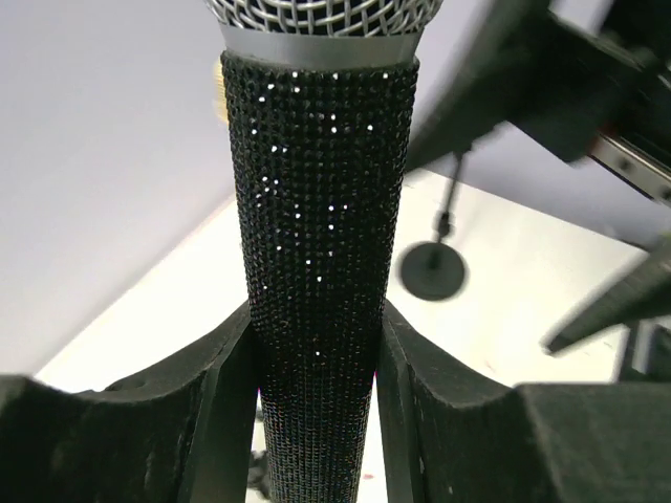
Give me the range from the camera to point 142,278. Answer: 0.711 meters
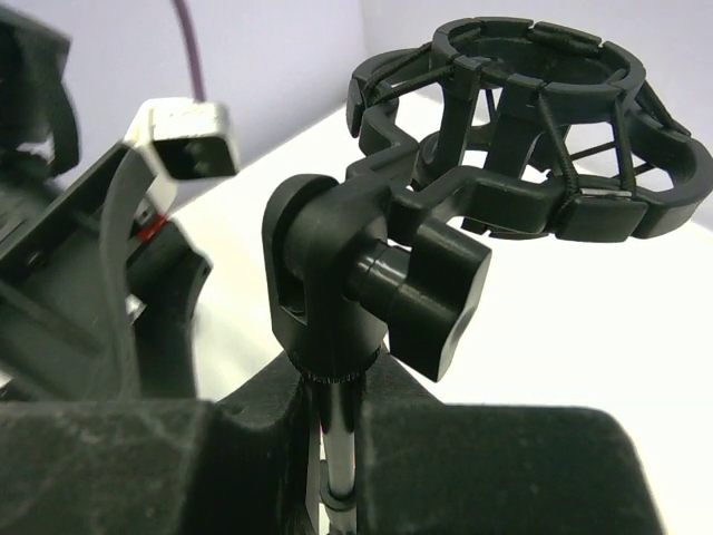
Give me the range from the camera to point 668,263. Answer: 0.417 meters
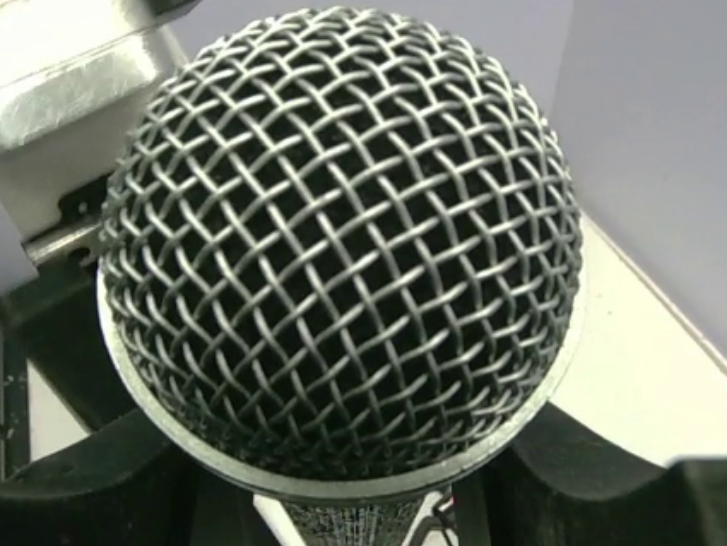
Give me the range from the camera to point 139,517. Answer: 0.072 meters
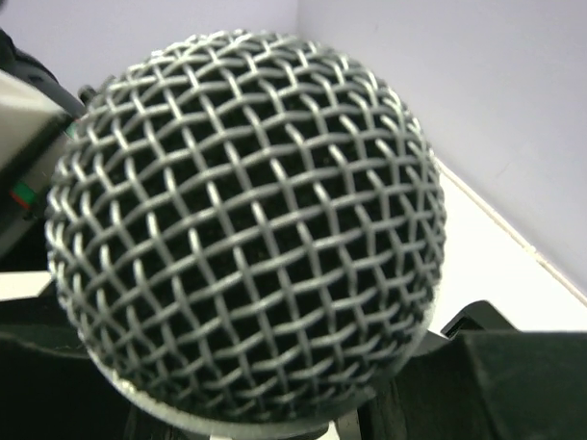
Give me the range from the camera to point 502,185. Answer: 0.571 meters
